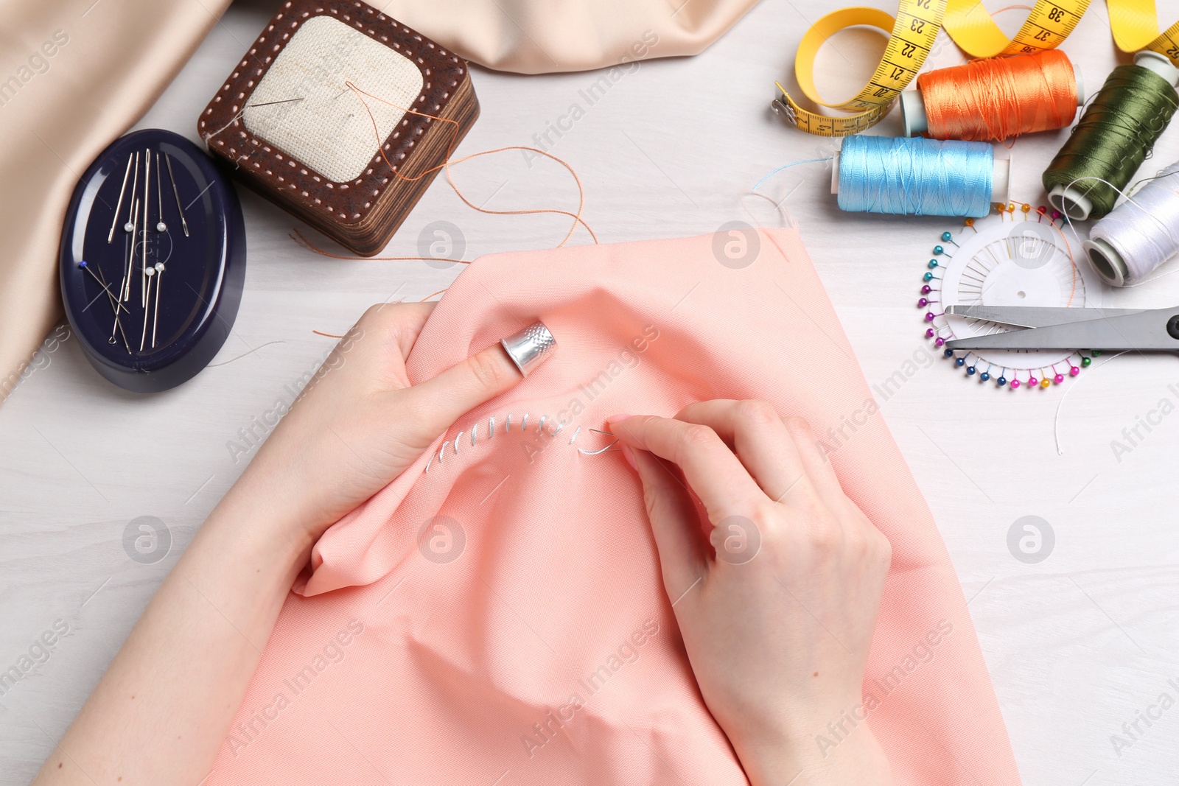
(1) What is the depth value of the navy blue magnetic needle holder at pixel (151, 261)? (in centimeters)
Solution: 40.0 cm
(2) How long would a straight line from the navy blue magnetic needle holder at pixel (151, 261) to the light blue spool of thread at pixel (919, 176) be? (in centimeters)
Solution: 30.6 cm
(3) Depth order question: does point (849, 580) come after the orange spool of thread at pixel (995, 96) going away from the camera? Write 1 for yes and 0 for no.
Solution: 0
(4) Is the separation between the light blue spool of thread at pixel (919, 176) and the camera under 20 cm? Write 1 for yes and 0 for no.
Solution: 0
